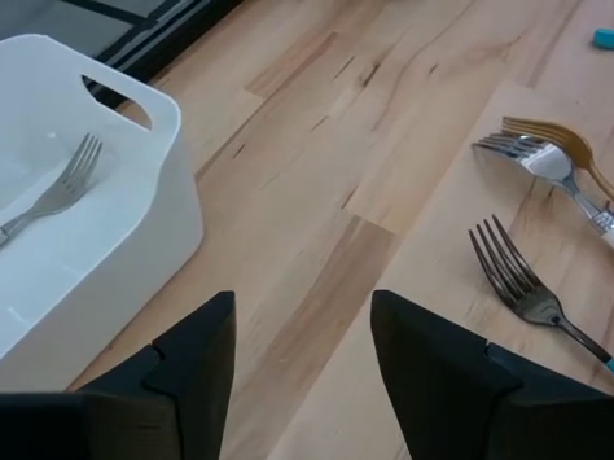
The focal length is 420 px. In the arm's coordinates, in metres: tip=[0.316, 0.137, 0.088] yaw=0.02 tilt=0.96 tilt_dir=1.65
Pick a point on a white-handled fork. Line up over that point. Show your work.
White-handled fork: at (1, 233)
Spot straight below the gripper: (309, 400)
Gap right in the image ≈ -0.174 m
Gap up in the image ≈ 0.095 m
Image right, in the arm's axes = (cos(yaw), sin(yaw)) = (cos(0.02), sin(0.02)) = (1.000, 0.020)
Image up, in the arm's axes = (-sin(yaw), cos(yaw)) = (-0.020, 1.000)
Move = gap right * image right + gap up * image up = -0.174 * (1.000, 0.020) + 0.095 * (-0.020, 1.000) = (-0.176, 0.092) m
Target = tip + move = (0.316, 0.137) + (-0.176, 0.092) = (0.140, 0.229) m
Distance to move = sqrt((-0.176)^2 + 0.092^2) = 0.199 m
Lined up before the move (within 0.02 m)? 0.199 >= 0.02, so no
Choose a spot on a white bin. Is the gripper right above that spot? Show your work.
White bin: at (158, 222)
Spot straight below the gripper: (309, 400)
Gap right in the image ≈ -0.063 m
Gap up in the image ≈ 0.066 m
Image right, in the arm's axes = (cos(yaw), sin(yaw)) = (cos(0.02), sin(0.02)) = (1.000, 0.020)
Image up, in the arm's axes = (-sin(yaw), cos(yaw)) = (-0.020, 1.000)
Move = gap right * image right + gap up * image up = -0.063 * (1.000, 0.020) + 0.066 * (-0.020, 1.000) = (-0.064, 0.065) m
Target = tip + move = (0.316, 0.137) + (-0.064, 0.065) = (0.252, 0.202) m
Distance to move = sqrt((-0.064)^2 + 0.065^2) = 0.091 m
Lined up (within 0.02 m)? 0.091 >= 0.02, so no
